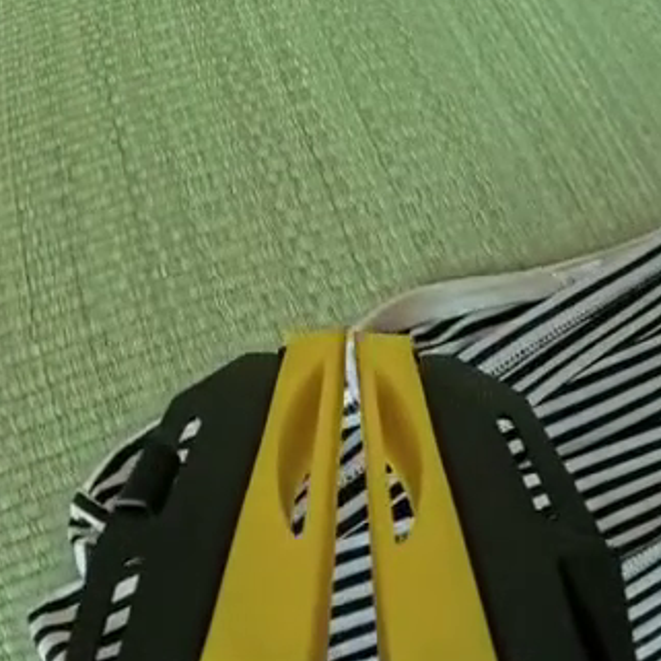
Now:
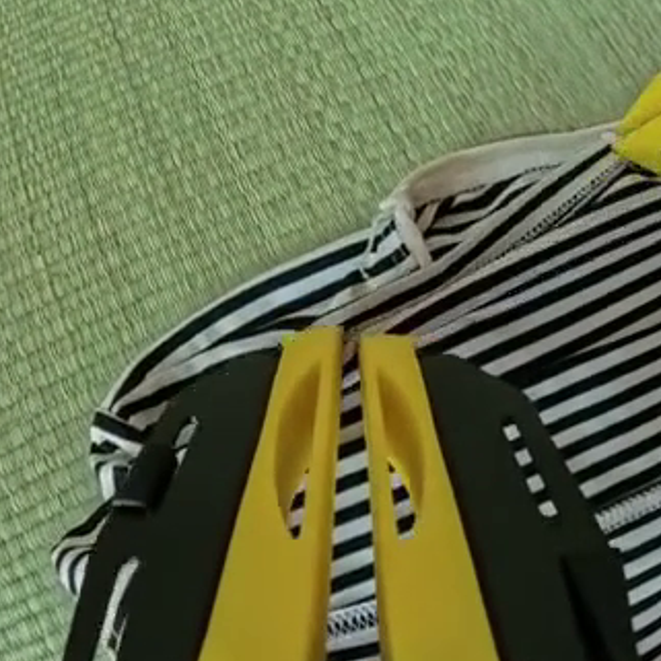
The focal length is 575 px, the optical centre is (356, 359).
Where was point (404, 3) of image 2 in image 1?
[381, 135]
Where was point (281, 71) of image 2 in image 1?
[262, 195]
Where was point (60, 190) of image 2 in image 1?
[59, 286]
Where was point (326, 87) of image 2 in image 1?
[301, 215]
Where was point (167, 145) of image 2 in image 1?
[156, 256]
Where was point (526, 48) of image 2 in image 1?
[486, 186]
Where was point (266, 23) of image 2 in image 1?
[254, 147]
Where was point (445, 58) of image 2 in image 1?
[411, 194]
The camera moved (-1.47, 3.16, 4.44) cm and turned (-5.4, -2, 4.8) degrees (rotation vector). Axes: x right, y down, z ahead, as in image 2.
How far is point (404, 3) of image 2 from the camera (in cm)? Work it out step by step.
In image 1: (381, 135)
Lens distortion: too large to triangulate
Depth by eye ≈ 31.9 cm
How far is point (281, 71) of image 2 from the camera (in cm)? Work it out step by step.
In image 1: (262, 195)
Lens distortion: too large to triangulate
Depth by eye ≈ 30.5 cm
